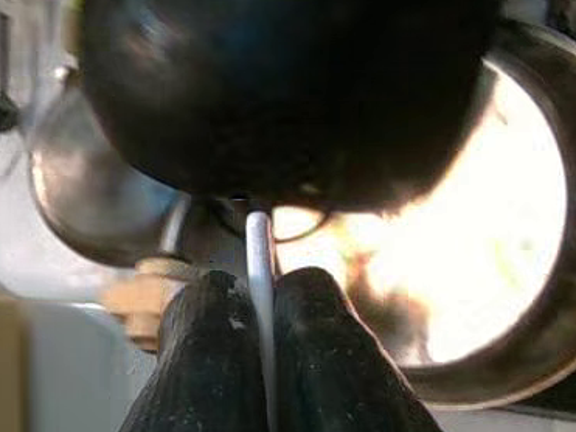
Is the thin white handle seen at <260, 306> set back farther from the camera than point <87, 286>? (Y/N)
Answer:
N
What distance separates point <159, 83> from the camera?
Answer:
0.368 m
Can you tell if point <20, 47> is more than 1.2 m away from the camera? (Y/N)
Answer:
N
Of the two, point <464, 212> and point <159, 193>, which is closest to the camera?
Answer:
point <464, 212>
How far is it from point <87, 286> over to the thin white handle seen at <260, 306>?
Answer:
0.600 m
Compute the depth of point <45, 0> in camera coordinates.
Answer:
0.661 m
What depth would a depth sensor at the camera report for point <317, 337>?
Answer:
0.074 m
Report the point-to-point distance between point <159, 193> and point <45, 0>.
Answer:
0.317 m
